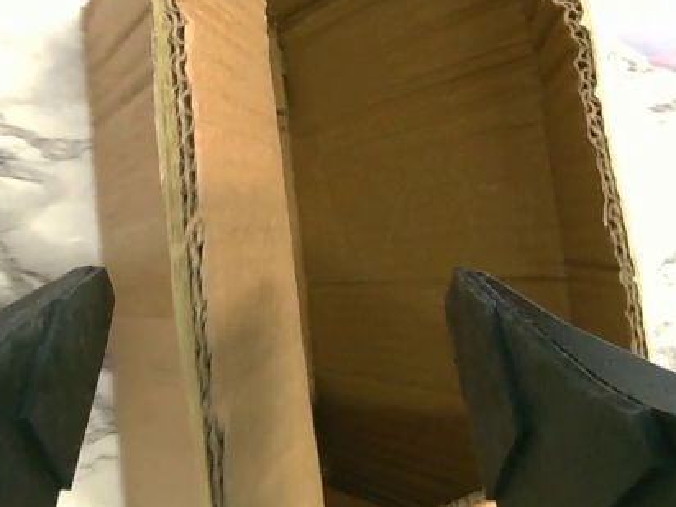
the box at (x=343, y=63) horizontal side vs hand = right
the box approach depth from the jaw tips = 0.217 meters
